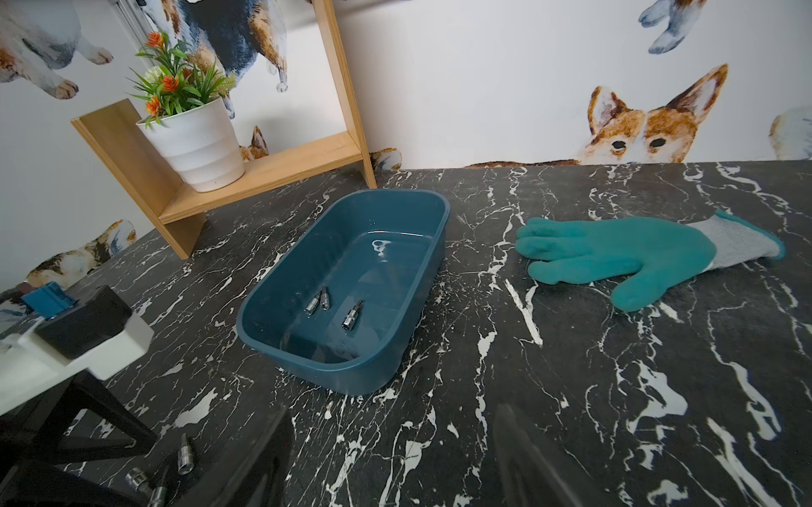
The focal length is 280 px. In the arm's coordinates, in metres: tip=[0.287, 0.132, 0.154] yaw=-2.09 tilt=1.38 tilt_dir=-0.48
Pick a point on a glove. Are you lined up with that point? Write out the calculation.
Glove: at (658, 249)
Spot straight below the gripper: below the image
Gap right in the image ≈ 0.242 m
Gap up in the image ≈ 0.185 m
Image right, in the arm's axes = (cos(yaw), sin(yaw)) = (cos(-2.09), sin(-2.09)) = (-0.496, -0.868)
Image up, in the arm's axes = (-sin(yaw), cos(yaw)) = (0.868, -0.496)
Move = gap right · image right + gap up · image up = 0.242 · (-0.496, -0.868) + 0.185 · (0.868, -0.496) = (0.041, -0.302) m
Target = tip + move = (0.287, 0.132) + (0.041, -0.302) = (0.328, -0.170) m
Distance to move = √(0.041² + (-0.302)²) = 0.305 m
Lined up (within 0.02 m)? 0.305 ≥ 0.02, so no
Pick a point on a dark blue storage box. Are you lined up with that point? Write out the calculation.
Dark blue storage box: at (370, 250)
Spot straight below the gripper: below the image
Gap right in the image ≈ -0.064 m
Gap up in the image ≈ 0.280 m
Image right, in the arm's axes = (cos(yaw), sin(yaw)) = (cos(-2.09), sin(-2.09)) = (-0.496, -0.868)
Image up, in the arm's axes = (-sin(yaw), cos(yaw)) = (0.868, -0.496)
Move = gap right · image right + gap up · image up = -0.064 · (-0.496, -0.868) + 0.280 · (0.868, -0.496) = (0.275, -0.083) m
Target = tip + move = (0.287, 0.132) + (0.275, -0.083) = (0.562, 0.049) m
Distance to move = √(0.275² + (-0.083)²) = 0.287 m
Lined up (within 0.02 m)? 0.287 ≥ 0.02, so no
